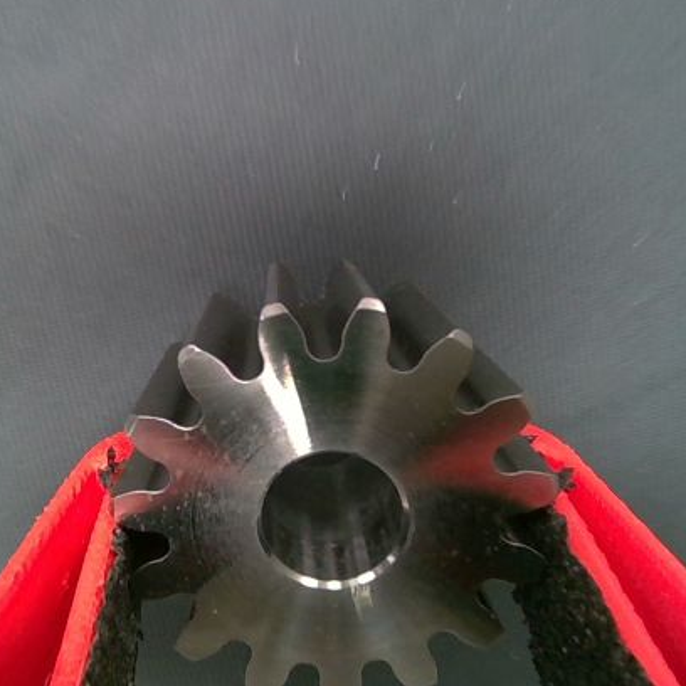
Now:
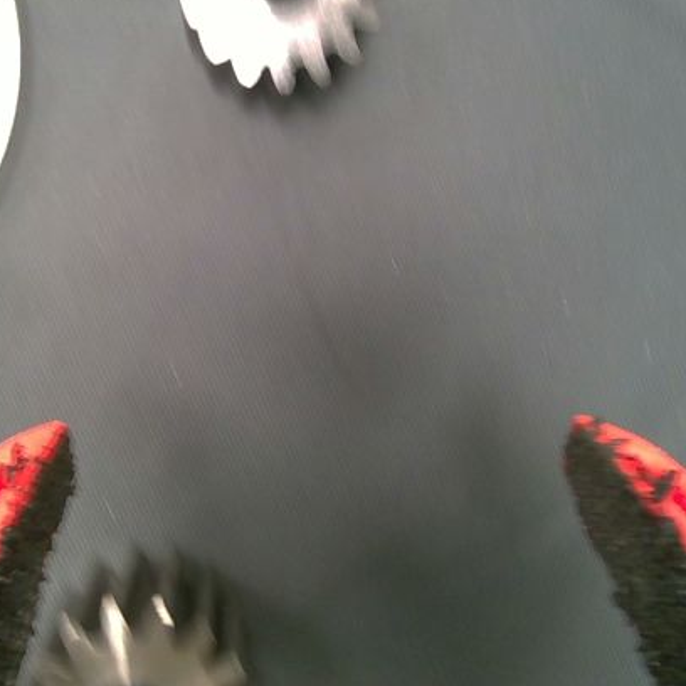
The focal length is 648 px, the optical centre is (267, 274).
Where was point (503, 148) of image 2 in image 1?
out of view
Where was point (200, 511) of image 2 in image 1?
[435, 191]
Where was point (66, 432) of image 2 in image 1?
on the gripper
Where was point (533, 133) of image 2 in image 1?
out of view
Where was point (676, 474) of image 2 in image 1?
on the gripper
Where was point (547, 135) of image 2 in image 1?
out of view
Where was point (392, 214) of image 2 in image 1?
out of view
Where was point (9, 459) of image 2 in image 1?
on the gripper
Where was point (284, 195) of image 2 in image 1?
out of view
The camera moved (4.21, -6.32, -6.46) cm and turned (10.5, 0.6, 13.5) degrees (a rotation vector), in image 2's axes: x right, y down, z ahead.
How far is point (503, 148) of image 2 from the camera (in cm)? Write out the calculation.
Same point in image 1: out of view, so can't triangulate
Estimated depth ≈ 16.7 cm
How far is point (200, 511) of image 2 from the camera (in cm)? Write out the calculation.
Same point in image 1: (435, 191)
Lens distortion: small
With the camera's turn undone = (435, 191) rotated by (-10.5, -0.6, -13.5) degrees = (416, 274)
Shift in y = 274 − 511 = -237 px
Pixels from centre = 274 − 274 = 0 px
Depth = (focal length × move down − pixels from centre × move ahead) ÷ shift = (648 × (-6.32) − 0 × (-6.46)) ÷ (-237) = (-4095.36 − 0) ÷ (-237) = -4095.36 ÷ (-237) = 17.3 cm
